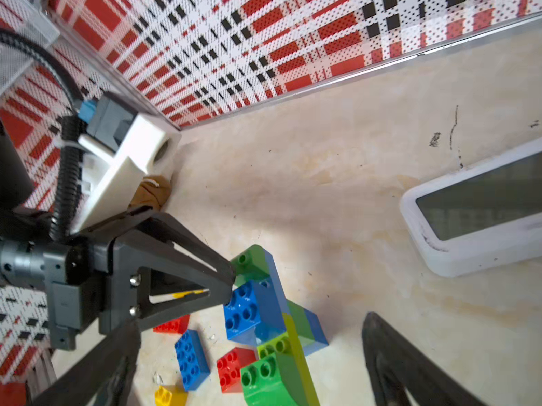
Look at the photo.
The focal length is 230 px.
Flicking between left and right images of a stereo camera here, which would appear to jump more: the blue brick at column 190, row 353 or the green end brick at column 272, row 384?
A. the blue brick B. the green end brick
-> B
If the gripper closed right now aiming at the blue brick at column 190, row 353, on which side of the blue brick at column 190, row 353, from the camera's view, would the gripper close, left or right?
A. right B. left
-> A
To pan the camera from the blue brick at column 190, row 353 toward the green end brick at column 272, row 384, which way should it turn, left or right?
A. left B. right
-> B
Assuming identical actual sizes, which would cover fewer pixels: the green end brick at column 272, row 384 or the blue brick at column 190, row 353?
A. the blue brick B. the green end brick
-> A
